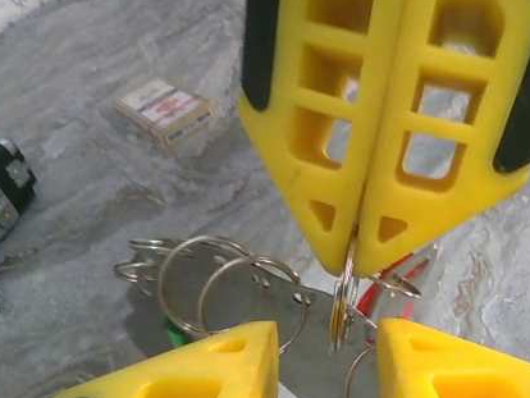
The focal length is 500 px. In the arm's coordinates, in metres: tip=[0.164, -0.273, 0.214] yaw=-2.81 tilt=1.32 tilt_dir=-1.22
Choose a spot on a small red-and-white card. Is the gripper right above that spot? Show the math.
Small red-and-white card: at (164, 110)
Where the gripper would land: below the image
Error right in the image ~ -0.163 m
Error up in the image ~ 0.335 m
Image right, in the arm's axes = (cos(yaw), sin(yaw)) = (cos(-2.81), sin(-2.81)) = (-0.946, -0.326)
Image up, in the arm's axes = (-sin(yaw), cos(yaw)) = (0.326, -0.946)
Move = error right * image right + error up * image up = -0.163 * (-0.946, -0.326) + 0.335 * (0.326, -0.946) = (0.263, -0.264) m
New position = tip + move = (0.164, -0.273) + (0.263, -0.264) = (0.427, -0.537) m
Distance to move = sqrt(0.263**2 + (-0.264)**2) = 0.373 m
Lined up (within 0.02 m)? 0.373 >= 0.02, so no
